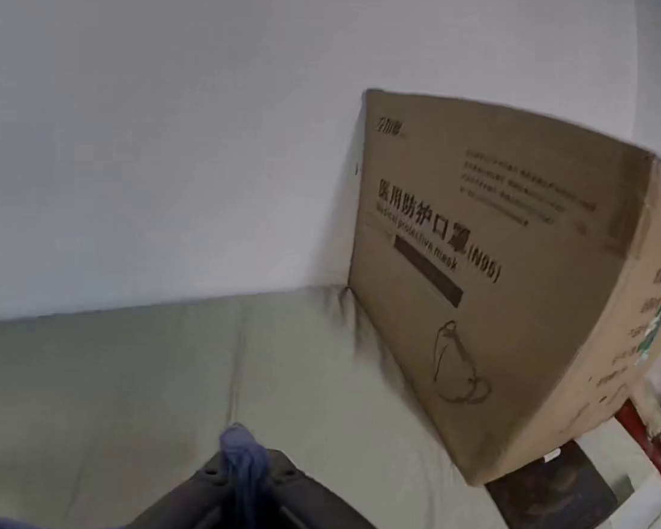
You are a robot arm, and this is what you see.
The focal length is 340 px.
[request] When you look at this picture and think about how far things are from the camera, which would you say is nearer, the spot at pixel column 459, row 54 or the spot at pixel column 194, row 441? Return JSON.
[reply] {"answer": "spot at pixel column 194, row 441"}
[request] I'd like to know how much farther the spot at pixel column 313, row 114 is than the spot at pixel column 24, row 465 from where the camera is. I need it in cm. Return JSON.
[reply] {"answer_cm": 40.4}
[request] What's the length of the vector from the spot at pixel column 313, row 114 to the spot at pixel column 194, row 441? I need it in cm. Return JSON.
[reply] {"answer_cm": 66.9}
[request] Not the pixel distance, the real one: how far is the spot at pixel column 24, row 465 from the spot at pixel column 24, row 393? I need it in cm. Return JSON.
[reply] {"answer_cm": 17.4}
[request] The spot at pixel column 24, row 393: less than 20 centimeters from camera? Return JSON.
[reply] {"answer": false}
[request] Depth of the spot at pixel column 406, row 444 from the viewer? I need it in cm. Return JSON.
[reply] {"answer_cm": 48.9}
